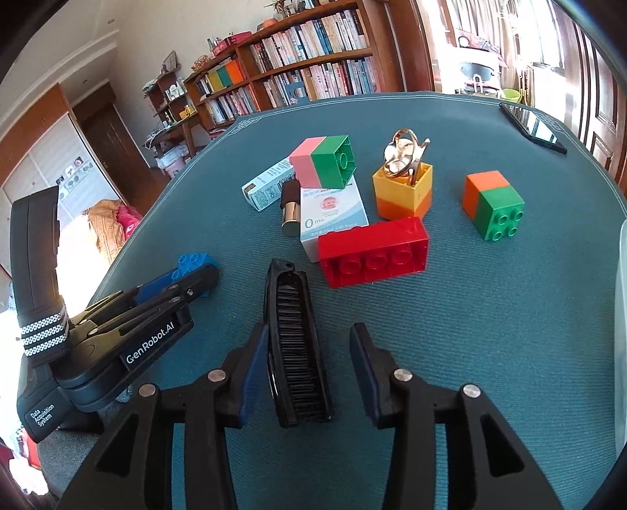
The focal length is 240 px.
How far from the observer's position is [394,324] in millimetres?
129

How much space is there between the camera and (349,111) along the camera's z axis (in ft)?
1.135

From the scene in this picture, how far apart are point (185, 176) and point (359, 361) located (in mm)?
447

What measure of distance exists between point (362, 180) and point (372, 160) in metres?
0.039

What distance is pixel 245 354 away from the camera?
0.089 metres

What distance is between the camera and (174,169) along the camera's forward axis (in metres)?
2.319

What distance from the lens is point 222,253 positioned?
0.694 ft

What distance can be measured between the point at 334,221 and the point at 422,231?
5.8 cm

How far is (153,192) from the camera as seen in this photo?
2724 mm

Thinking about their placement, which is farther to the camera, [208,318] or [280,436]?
[208,318]

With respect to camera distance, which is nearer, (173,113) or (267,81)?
(267,81)

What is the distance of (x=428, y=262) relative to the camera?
145 millimetres

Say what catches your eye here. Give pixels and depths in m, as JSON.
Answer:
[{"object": "orange-green brick", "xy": [494, 204], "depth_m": 0.116}, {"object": "red brick", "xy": [372, 251], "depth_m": 0.129}, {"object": "yellow-orange brick", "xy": [404, 192], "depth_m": 0.139}, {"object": "brown lipstick", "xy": [290, 208], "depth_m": 0.192}, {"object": "pink-green brick", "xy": [323, 161], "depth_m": 0.159}, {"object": "black comb", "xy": [296, 341], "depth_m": 0.123}]

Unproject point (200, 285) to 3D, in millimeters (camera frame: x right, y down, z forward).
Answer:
(-77, 11, 159)

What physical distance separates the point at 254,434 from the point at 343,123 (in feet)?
1.252

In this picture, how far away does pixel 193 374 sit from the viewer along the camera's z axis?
0.478ft

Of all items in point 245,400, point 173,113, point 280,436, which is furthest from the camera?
point 173,113

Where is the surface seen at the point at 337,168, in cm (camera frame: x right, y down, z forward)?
(2.0, -7.1, 15.9)
